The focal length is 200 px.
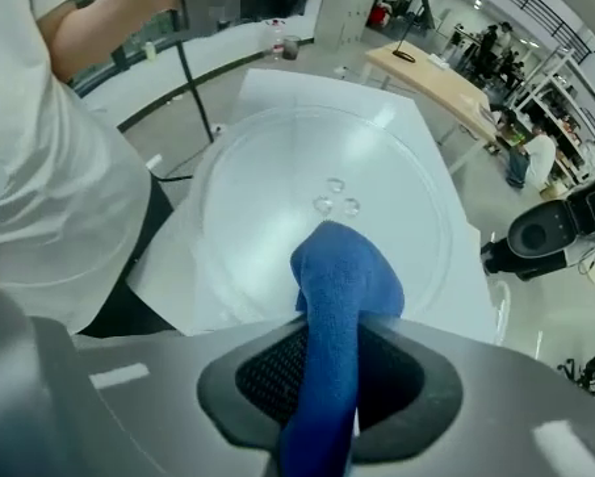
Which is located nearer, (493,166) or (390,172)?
(390,172)

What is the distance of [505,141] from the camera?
68.08 inches

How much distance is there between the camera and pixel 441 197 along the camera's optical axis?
0.593ft

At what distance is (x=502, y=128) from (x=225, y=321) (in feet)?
11.90

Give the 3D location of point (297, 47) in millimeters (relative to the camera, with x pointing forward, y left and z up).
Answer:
(1730, 113, 2220)

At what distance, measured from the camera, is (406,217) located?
0.18 metres

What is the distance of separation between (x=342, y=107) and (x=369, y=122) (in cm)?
5.8

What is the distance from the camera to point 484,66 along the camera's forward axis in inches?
69.32

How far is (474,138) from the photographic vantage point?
1.76 m

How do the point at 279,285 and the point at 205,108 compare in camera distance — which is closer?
the point at 279,285

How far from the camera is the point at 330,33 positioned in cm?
181.9

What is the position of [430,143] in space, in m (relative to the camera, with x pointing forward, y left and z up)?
(0.236, -0.201, 0.145)

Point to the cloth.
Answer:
[338, 280]

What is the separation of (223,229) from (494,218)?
2.40m

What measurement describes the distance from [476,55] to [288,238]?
479.4 centimetres

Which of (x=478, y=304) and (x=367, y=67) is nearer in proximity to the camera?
(x=478, y=304)

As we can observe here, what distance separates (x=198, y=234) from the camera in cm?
15.6

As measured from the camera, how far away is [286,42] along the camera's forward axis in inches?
64.54
